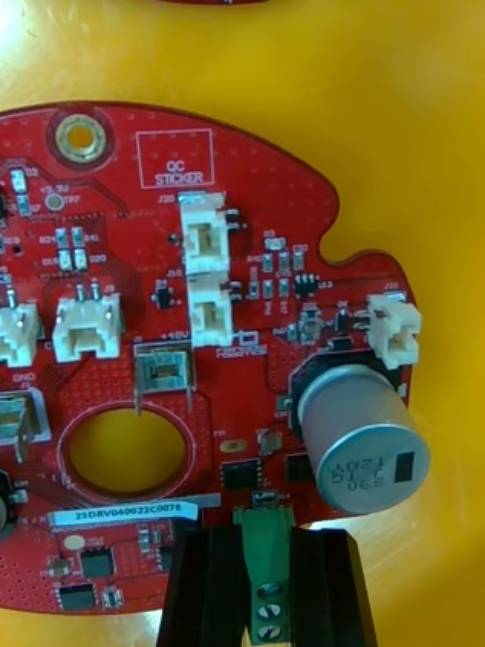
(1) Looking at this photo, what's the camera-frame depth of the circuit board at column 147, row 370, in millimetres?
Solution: 93 mm
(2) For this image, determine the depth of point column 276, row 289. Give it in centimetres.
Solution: 9 cm
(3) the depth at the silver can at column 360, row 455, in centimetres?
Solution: 9 cm
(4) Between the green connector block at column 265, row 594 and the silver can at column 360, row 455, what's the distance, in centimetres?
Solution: 3 cm
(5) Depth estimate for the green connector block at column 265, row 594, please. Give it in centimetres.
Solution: 10 cm
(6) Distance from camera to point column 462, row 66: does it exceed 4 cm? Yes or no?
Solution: Yes
